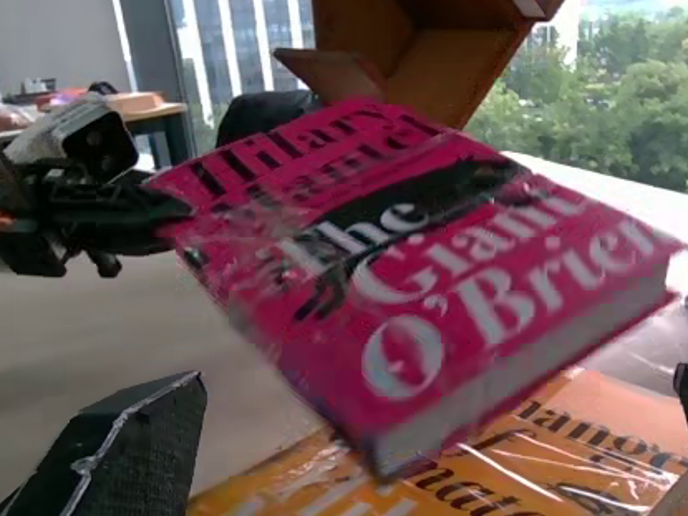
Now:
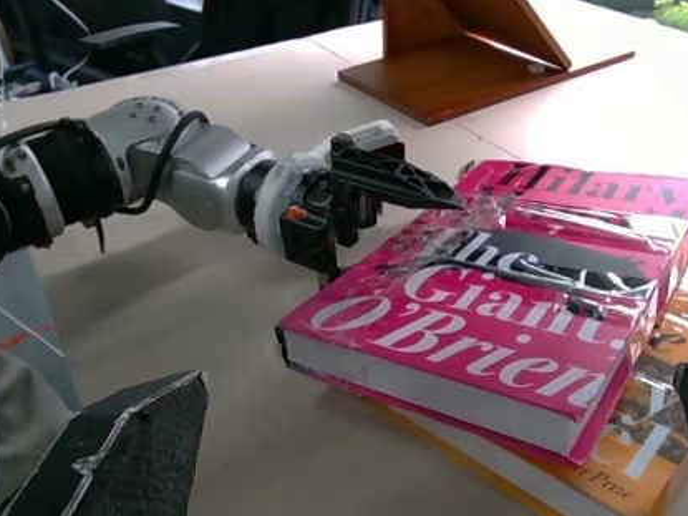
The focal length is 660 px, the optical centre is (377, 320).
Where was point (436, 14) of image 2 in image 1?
hidden
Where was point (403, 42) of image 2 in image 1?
hidden
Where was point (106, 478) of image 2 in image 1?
on the gripper
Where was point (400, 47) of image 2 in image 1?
hidden
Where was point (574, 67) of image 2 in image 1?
hidden
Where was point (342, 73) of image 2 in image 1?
hidden
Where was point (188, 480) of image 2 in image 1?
on the gripper
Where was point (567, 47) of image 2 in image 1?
hidden
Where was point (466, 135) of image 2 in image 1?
hidden
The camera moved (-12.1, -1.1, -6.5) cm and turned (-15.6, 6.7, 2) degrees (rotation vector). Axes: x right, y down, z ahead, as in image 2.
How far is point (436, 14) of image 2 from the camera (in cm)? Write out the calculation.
In image 1: hidden, so can't triangulate
Estimated depth ≈ 71.0 cm
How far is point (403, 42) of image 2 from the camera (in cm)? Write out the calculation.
In image 1: hidden, so can't triangulate
Estimated depth ≈ 70.5 cm
